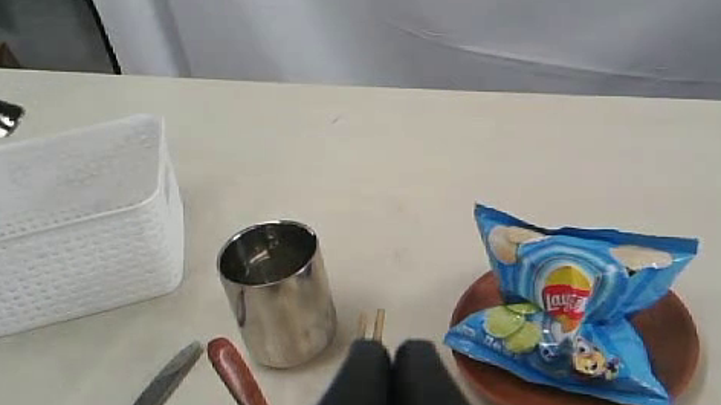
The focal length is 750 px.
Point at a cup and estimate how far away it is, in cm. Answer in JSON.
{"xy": [271, 265], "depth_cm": 52.3}
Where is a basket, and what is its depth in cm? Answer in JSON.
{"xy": [29, 234], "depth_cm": 53.3}
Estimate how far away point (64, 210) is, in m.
0.698
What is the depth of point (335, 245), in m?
0.606
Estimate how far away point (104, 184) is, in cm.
69.5
